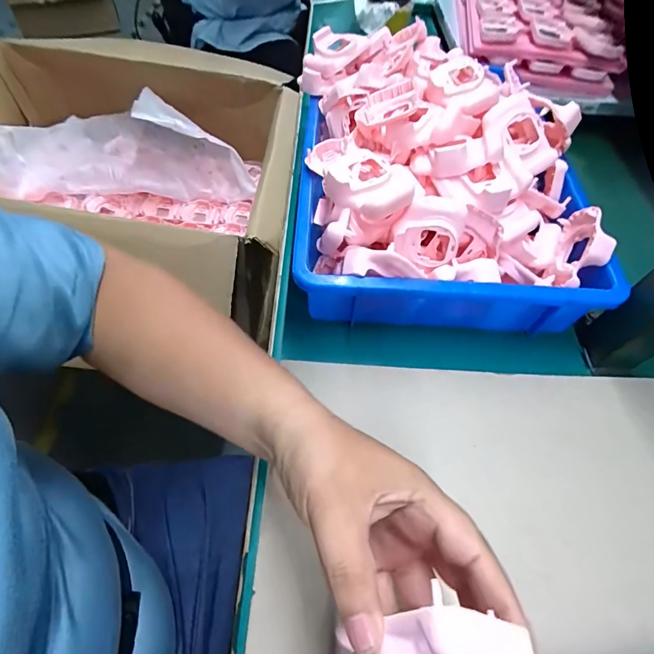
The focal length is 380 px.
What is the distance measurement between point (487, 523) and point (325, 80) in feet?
1.555

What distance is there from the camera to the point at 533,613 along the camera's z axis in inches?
10.28

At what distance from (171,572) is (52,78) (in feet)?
3.172

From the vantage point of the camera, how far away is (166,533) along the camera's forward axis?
37.6 centimetres

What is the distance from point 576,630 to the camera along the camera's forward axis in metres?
0.256

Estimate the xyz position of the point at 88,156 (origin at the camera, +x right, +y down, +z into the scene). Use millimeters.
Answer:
(-487, -348, 785)

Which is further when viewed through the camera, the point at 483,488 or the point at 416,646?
the point at 483,488

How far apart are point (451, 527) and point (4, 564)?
0.698 feet

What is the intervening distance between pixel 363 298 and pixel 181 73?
0.664 metres

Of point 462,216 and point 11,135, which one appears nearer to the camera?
point 462,216

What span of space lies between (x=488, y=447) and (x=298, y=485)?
20.0 cm

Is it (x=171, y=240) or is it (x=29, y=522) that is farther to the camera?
(x=171, y=240)

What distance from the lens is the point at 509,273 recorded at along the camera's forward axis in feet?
1.172

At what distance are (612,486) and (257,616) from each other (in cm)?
29.9

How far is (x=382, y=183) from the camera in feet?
1.048

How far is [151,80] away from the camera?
2.460 ft

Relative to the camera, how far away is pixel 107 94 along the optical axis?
808mm

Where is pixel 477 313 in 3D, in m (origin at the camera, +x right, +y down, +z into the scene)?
(0.138, -0.013, 0.354)

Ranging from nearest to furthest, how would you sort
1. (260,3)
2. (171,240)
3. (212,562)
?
(212,562) → (171,240) → (260,3)

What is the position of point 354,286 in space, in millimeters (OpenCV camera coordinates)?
(22, -33, 314)

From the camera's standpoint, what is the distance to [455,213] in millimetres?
319

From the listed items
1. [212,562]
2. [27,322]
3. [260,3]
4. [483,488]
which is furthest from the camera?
[260,3]

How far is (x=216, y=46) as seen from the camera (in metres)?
1.064
